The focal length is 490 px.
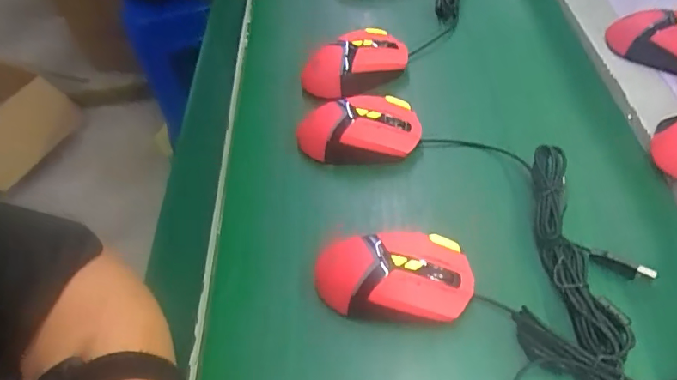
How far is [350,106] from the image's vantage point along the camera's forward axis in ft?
1.56

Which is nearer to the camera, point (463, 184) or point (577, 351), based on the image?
point (577, 351)

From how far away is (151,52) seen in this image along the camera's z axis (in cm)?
126.2

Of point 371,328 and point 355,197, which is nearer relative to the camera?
point 371,328

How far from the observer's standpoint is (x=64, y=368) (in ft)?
1.00

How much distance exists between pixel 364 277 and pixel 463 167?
16.7cm

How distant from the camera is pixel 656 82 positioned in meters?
0.52

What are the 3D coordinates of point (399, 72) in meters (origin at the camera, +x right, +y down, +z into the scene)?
(0.070, -0.134, 0.548)

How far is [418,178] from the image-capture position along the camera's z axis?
467 mm

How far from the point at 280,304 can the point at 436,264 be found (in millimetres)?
129

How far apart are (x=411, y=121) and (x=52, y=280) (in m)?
0.33

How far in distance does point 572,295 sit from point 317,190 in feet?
0.80

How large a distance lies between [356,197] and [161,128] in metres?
1.98

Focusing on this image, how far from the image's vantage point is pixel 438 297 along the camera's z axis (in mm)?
354

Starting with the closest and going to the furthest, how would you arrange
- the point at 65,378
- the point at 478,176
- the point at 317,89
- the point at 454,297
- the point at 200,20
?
the point at 65,378 < the point at 454,297 < the point at 478,176 < the point at 317,89 < the point at 200,20

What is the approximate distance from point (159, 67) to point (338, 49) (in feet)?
2.82

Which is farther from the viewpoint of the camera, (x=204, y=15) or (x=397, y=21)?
(x=204, y=15)

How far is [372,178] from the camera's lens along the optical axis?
0.48 metres

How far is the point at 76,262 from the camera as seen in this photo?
13.71 inches

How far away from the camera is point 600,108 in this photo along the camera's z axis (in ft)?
1.82

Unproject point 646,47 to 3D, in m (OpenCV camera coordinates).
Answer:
(0.342, -0.158, 0.516)

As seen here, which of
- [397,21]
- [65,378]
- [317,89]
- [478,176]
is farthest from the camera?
[397,21]

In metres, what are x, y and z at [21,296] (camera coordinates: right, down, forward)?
(-0.195, 0.066, 0.318)
